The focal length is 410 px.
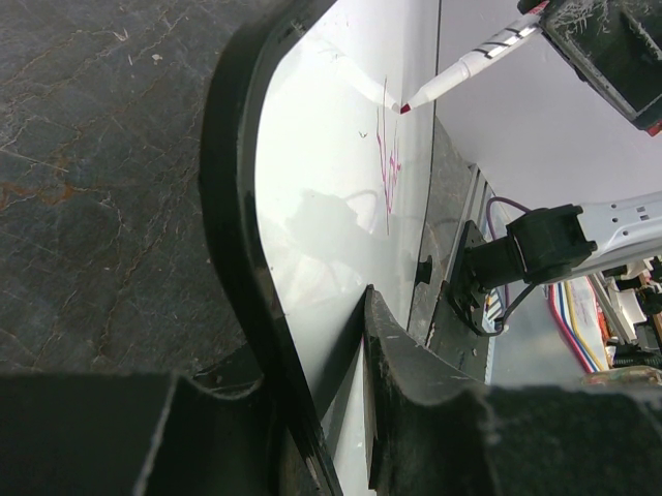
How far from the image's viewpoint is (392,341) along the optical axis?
3.98 inches

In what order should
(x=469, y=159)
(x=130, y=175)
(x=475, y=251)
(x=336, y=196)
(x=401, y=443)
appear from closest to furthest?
1. (x=401, y=443)
2. (x=336, y=196)
3. (x=130, y=175)
4. (x=475, y=251)
5. (x=469, y=159)

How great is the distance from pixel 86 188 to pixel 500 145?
72.0cm

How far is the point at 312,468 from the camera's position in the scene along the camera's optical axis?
0.324 feet

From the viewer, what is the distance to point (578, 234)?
45.6 centimetres

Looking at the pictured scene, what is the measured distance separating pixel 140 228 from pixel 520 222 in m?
0.427

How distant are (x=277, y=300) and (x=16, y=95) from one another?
0.227 metres

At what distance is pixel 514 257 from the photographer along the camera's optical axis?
508 millimetres

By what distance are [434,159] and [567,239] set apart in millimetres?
250

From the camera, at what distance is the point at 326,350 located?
10.8 cm

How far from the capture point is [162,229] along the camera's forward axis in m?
0.248

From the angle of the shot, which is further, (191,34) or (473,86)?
(473,86)

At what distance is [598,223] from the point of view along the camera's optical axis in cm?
45.1

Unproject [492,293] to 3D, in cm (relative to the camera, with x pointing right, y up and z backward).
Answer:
(23.1, -6.7, -60.1)

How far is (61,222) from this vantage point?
20.7 cm

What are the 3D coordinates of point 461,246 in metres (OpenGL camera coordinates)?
(0.180, 0.004, -0.588)

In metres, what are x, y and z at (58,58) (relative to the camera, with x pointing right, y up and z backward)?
(-0.164, 0.112, -0.236)

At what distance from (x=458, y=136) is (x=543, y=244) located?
0.365 m

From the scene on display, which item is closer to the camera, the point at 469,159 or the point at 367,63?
the point at 367,63

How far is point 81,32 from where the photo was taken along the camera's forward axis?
25.2 cm

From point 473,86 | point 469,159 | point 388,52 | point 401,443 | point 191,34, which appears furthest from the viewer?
point 469,159

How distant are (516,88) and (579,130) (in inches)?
5.29

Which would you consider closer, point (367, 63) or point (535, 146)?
point (367, 63)
